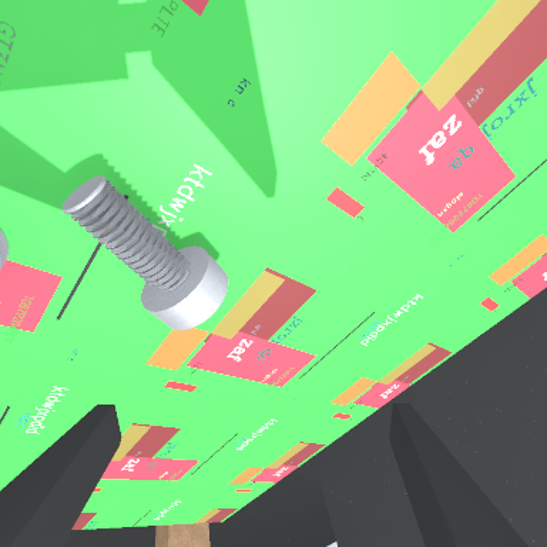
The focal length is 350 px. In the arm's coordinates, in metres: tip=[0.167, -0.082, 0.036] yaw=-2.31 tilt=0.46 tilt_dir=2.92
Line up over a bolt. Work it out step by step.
Bolt: at (151, 257)
Spot straight below the gripper: (219, 217)
Offset right in the image ≈ -0.030 m
Offset up in the image ≈ 0.002 m
Image right, in the arm's axes = (cos(yaw), sin(yaw)) = (cos(-2.31), sin(-2.31)) = (-0.674, -0.739)
Image up, in the arm's axes = (-sin(yaw), cos(yaw)) = (0.739, -0.674)
Move = offset right × image right + offset up × image up = -0.030 × (-0.674, -0.739) + 0.002 × (0.739, -0.674) = (0.022, 0.021) m
Target = tip + move = (0.167, -0.082) + (0.022, 0.021) = (0.189, -0.061) m
Length of the move = √(0.022² + 0.021²) = 0.030 m
Lined up already (within 0.02 m)? 0.030 ≥ 0.02, so no
